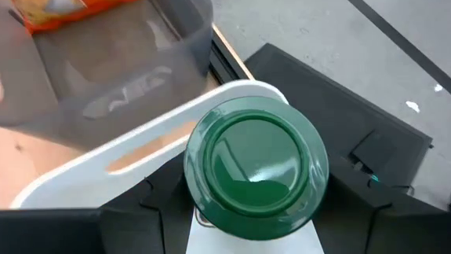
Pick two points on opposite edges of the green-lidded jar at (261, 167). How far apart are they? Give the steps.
Physical size ≈ 4.3 cm
Endpoints: (183, 167), (329, 167)
Size in the image = 329 - 183 = 146 px
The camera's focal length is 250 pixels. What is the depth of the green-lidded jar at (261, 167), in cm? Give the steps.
Depth = focal length · physical size / size in the image = 250 · 4.3 / 146 = 7.4 cm
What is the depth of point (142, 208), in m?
0.058
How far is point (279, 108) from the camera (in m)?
0.081
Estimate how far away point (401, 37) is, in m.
1.314
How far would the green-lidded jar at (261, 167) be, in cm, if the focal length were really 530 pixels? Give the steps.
Depth = focal length · physical size / size in the image = 530 · 4.3 / 146 = 15.6 cm
